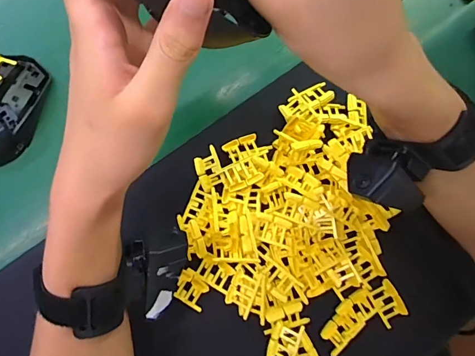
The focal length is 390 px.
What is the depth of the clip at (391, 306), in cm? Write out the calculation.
Edge pixels: (383, 279), (406, 315)
Real size ≈ 4.1 cm
Apparent size = √((406 − 383)² + (315 − 279)²) = 43 px
Depth = focal length × real size / apparent size = 390 × 4.1 / 43 = 37.2 cm
